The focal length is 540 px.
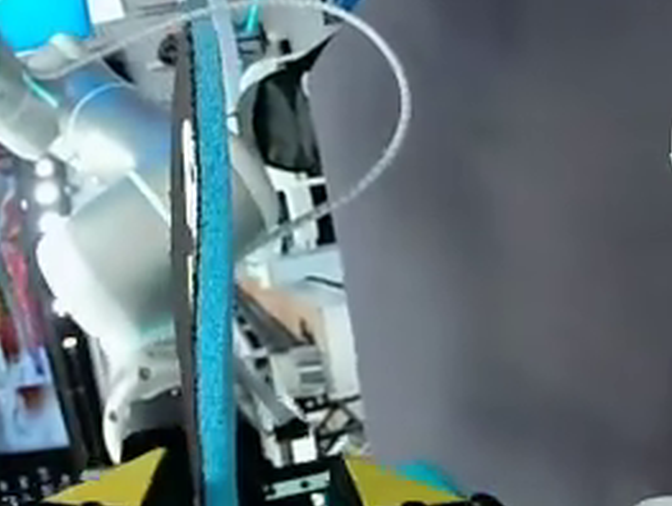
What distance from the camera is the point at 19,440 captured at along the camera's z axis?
227.00 inches

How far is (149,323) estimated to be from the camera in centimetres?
35.3

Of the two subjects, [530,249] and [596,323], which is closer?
[596,323]

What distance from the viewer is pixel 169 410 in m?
0.268

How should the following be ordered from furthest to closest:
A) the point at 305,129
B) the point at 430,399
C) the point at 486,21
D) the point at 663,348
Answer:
1. the point at 305,129
2. the point at 430,399
3. the point at 486,21
4. the point at 663,348

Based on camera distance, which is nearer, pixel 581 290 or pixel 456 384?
pixel 581 290

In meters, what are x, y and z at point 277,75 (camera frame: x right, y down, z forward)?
(-0.166, -0.527, 1.540)

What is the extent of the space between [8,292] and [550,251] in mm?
6591

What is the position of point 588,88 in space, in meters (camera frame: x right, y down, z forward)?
(0.172, -0.108, 0.323)

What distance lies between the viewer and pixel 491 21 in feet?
1.331

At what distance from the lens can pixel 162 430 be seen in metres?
0.252

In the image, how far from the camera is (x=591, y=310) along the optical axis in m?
0.365

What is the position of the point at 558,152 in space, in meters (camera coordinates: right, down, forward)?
(0.166, -0.073, 0.372)

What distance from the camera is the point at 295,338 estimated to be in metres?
3.363

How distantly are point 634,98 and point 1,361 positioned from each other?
22.920ft

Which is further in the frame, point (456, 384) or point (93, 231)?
point (456, 384)

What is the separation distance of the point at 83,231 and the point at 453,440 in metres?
0.503

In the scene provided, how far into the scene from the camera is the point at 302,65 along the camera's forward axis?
60.79 inches

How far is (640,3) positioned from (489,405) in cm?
41.4

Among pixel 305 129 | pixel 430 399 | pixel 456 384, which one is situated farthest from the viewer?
pixel 305 129

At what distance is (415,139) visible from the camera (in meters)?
0.603

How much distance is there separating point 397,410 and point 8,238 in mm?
6112

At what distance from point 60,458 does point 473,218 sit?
7088 millimetres
